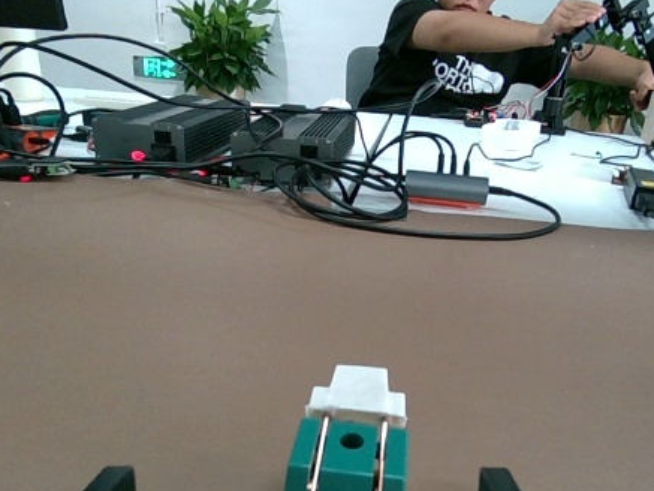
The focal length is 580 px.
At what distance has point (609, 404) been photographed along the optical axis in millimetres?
310

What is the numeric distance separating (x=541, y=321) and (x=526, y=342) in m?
0.04

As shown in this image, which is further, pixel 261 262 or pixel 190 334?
pixel 261 262

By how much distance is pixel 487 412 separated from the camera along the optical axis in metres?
0.30

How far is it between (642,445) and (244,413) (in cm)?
20.3

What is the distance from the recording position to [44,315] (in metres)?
0.38

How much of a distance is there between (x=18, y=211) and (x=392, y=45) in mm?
1314

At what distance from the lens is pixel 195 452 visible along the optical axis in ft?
0.88

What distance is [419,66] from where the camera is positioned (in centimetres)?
165.8

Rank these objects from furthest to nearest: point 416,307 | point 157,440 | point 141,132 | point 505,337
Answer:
point 141,132 → point 416,307 → point 505,337 → point 157,440

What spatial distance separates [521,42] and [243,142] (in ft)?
3.25

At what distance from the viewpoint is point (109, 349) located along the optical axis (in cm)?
34.6

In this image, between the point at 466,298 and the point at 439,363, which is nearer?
the point at 439,363

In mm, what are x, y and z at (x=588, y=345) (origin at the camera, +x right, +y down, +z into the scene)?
(174, 66, 371)

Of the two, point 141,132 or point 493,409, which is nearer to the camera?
point 493,409

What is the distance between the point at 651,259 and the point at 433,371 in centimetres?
30.4

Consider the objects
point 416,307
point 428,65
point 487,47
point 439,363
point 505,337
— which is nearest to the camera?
point 439,363

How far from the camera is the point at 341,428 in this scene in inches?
8.34

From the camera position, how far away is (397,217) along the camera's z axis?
0.58 meters

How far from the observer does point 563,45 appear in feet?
3.75

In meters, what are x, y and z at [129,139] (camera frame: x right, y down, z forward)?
(-0.241, -0.128, 0.732)

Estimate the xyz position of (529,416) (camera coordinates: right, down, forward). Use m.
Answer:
(0.108, 0.091, 0.298)

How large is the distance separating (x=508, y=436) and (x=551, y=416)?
3.3cm
